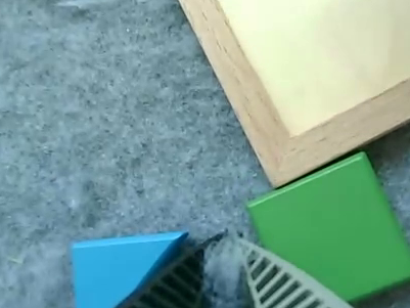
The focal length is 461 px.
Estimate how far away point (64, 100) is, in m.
0.145
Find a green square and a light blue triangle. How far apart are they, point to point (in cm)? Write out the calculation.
Green square: at (333, 232), depth ≈ 12.0 cm
Light blue triangle: at (117, 264), depth ≈ 12.9 cm
Offset across the image ≈ 6.0 cm
Depth offset = 12.9 - 12.0 = 0.9 cm
Total distance = √(offset across the image² + depth offset²) = √(6.0² + 0.9²) = 6.1 cm
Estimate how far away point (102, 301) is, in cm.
12.9
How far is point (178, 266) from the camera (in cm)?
11.4
